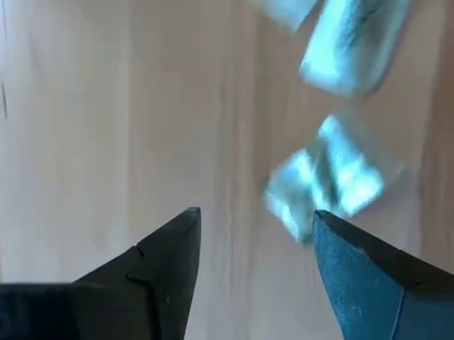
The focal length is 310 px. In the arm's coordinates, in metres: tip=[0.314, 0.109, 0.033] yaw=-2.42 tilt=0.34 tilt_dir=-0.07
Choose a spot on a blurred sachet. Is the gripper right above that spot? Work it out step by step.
Blurred sachet: at (331, 179)
Going straight down, the gripper lands at: (274, 205)
Offset right in the image ≈ 0.026 m
Offset up in the image ≈ 0.013 m
Image right, in the arm's axes = (cos(yaw), sin(yaw)) = (cos(-2.42), sin(-2.42)) = (-0.751, -0.661)
Image up, in the arm's axes = (-sin(yaw), cos(yaw)) = (0.661, -0.751)
Move = offset right · image right + offset up · image up = 0.026 · (-0.751, -0.661) + 0.013 · (0.661, -0.751) = (-0.011, -0.027) m
New position = tip + move = (0.314, 0.109) + (-0.011, -0.027) = (0.303, 0.082) m
Distance to move = √((-0.011)² + (-0.027)²) = 0.029 m
Lined up (within 0.02 m)? 0.029 ≥ 0.02, so no
